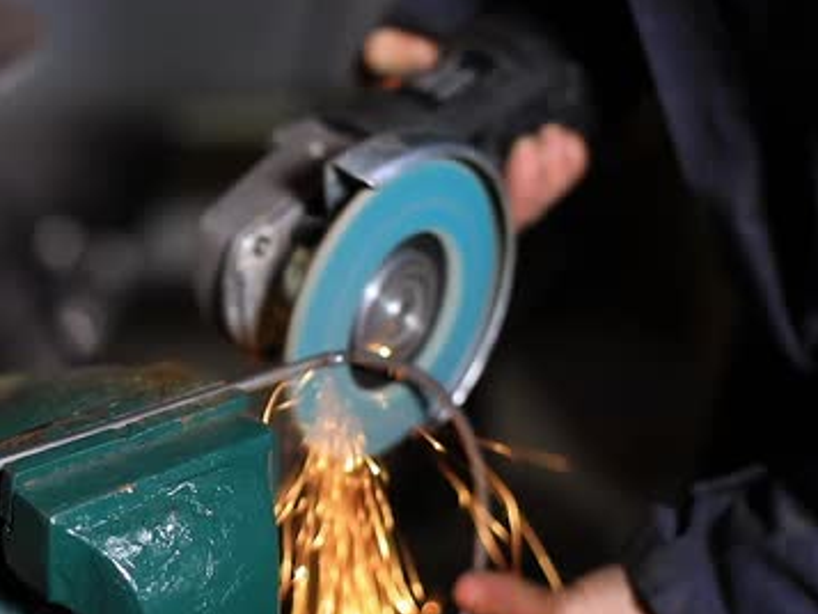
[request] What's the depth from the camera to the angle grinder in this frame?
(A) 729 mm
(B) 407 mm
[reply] A
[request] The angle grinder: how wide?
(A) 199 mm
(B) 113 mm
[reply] B
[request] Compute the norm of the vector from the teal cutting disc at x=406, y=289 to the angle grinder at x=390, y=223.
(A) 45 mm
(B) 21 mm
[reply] A
